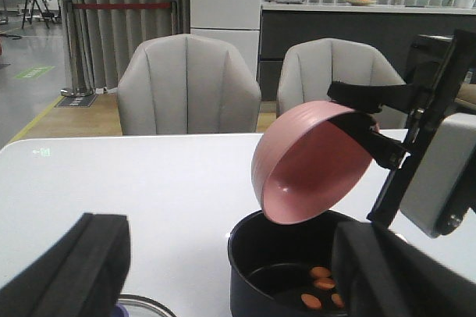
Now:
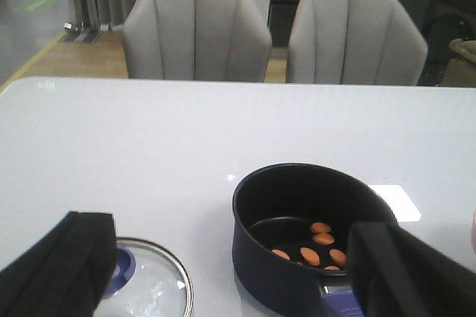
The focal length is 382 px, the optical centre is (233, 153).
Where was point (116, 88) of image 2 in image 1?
[110, 145]
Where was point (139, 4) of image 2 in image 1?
[132, 66]
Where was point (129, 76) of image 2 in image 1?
[124, 134]
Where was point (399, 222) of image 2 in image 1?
hidden
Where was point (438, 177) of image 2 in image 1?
hidden
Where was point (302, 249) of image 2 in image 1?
[303, 295]
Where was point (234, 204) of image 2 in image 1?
[229, 249]
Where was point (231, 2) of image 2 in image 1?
[220, 59]
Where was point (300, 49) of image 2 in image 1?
[288, 100]
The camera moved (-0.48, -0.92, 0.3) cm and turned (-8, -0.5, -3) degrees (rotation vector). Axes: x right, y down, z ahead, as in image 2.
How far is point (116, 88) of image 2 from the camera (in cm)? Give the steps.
Same point in image 1: (110, 145)
Lens distortion: small
Without the rotation = (110, 145) rotated by (8, 0.5, 3) degrees = (114, 85)
Shift in y = 85 - 88 = -3 px, too small to triangulate
Depth by eye ≈ 82.8 cm
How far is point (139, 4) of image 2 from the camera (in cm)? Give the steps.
Same point in image 1: (132, 66)
Lens distortion: small
Without the rotation = (132, 66) rotated by (8, 0.5, 3) degrees = (138, 3)
Shift in x = 138 - 139 = -1 px, too small to triangulate
Depth by eye ≈ 119.8 cm
